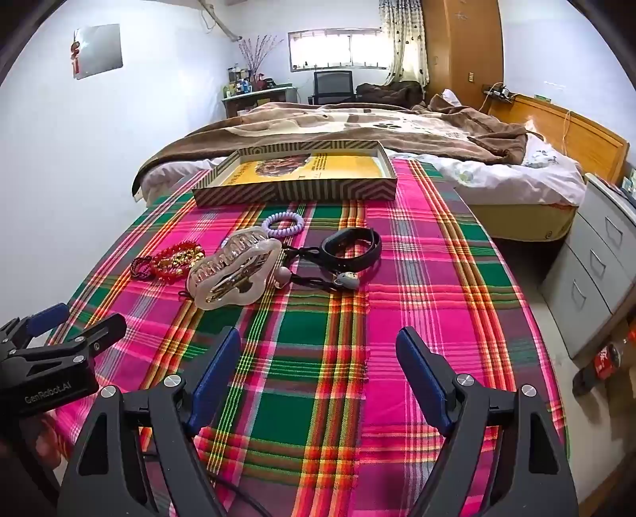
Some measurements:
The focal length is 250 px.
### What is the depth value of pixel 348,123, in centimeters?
Roughly 107.8 centimeters.

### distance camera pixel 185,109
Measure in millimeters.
Roughly 1567 millimeters.

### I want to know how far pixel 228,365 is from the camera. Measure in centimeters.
Roughly 9.4 centimeters.

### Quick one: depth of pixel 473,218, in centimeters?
Roughly 29.3 centimeters.

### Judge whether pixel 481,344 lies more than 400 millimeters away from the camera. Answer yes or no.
No.

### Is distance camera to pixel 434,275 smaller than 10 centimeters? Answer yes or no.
No.

